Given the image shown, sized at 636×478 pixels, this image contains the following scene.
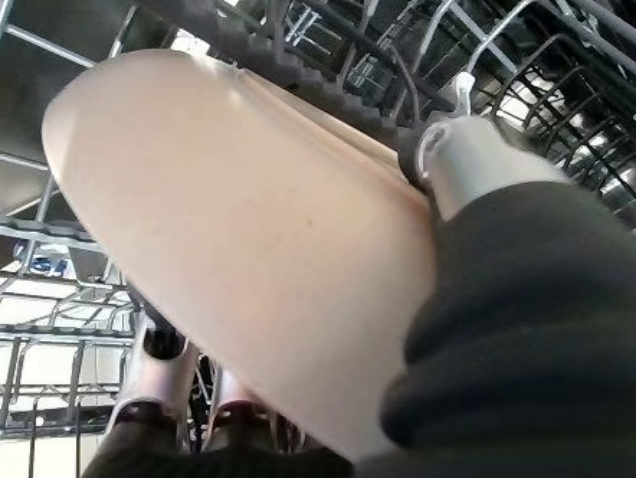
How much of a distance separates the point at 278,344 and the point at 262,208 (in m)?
0.03

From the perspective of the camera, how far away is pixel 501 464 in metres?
0.05

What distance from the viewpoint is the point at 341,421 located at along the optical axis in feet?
0.25

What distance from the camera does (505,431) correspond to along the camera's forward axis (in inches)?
1.97

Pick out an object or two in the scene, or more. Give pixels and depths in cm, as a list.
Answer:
- plate (246, 255): 8.2 cm

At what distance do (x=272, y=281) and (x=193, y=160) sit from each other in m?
0.03

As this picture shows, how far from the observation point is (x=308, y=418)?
0.08 metres

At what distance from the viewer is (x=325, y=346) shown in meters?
0.08

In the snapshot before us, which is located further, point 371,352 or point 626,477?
point 371,352

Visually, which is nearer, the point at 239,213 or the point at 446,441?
the point at 446,441

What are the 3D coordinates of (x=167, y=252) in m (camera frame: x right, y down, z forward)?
(-0.029, 0.003, 0.083)

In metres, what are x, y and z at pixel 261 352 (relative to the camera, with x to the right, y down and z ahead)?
(-0.010, 0.020, 0.079)

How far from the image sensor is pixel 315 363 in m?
0.08

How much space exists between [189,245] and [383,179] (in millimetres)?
41

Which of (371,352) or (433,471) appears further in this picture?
(371,352)

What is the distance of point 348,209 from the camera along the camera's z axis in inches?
3.31

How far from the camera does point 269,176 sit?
86 mm
